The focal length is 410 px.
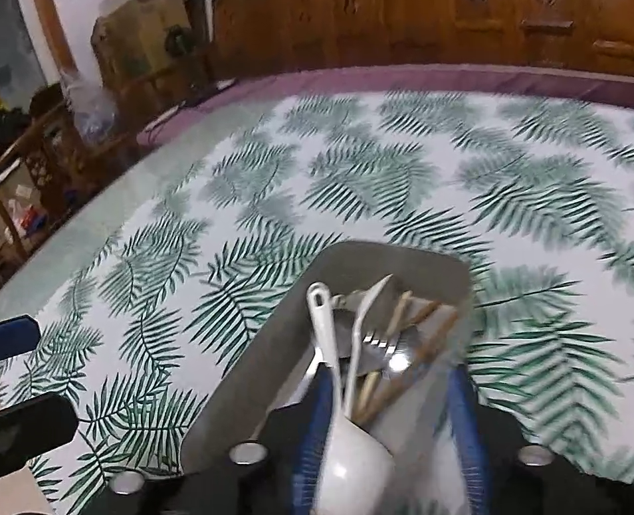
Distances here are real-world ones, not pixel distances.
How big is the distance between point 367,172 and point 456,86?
0.690m

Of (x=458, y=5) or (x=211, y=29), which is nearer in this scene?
(x=458, y=5)

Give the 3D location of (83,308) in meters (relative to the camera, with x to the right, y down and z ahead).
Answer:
(-0.315, 0.062, 0.479)

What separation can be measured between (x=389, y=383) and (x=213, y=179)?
48.5 cm

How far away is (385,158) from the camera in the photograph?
528 millimetres

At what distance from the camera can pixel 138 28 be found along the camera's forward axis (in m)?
1.596

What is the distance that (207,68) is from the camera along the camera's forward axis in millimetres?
1888

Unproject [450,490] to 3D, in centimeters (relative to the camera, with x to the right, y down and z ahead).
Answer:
(7.2, 13.5, 20.0)

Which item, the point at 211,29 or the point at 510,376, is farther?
the point at 211,29

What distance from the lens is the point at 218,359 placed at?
0.340 metres

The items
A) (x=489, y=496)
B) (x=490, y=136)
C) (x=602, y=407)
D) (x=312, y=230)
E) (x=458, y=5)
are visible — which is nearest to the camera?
(x=489, y=496)

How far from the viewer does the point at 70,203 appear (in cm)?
121.2

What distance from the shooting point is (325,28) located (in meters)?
1.447

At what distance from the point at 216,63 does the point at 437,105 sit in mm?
1638

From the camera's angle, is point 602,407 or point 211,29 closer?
point 602,407

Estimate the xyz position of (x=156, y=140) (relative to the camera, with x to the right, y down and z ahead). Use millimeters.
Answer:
(-629, -444, 1448)

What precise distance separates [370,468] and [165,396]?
0.205m

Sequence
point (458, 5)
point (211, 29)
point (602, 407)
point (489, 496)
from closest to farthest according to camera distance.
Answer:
point (489, 496) < point (602, 407) < point (458, 5) < point (211, 29)

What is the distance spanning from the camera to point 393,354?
10.58 inches

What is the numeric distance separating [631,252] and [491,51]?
108.5 centimetres

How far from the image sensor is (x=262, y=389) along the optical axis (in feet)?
0.910

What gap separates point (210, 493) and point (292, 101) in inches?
34.92

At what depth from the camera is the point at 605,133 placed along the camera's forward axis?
1.452 feet
